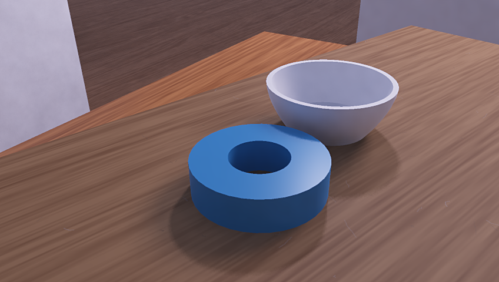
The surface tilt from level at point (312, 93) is 60 deg.
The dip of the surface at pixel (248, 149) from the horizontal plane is 90 deg.
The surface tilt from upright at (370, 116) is 16 deg.
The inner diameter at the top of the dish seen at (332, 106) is 7.4 centimeters.
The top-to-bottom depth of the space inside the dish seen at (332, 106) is 2.6 centimeters.
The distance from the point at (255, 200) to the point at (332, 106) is 8.1 centimeters.
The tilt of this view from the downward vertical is 60 deg.
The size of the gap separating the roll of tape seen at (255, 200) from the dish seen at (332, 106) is 0.9 centimeters.
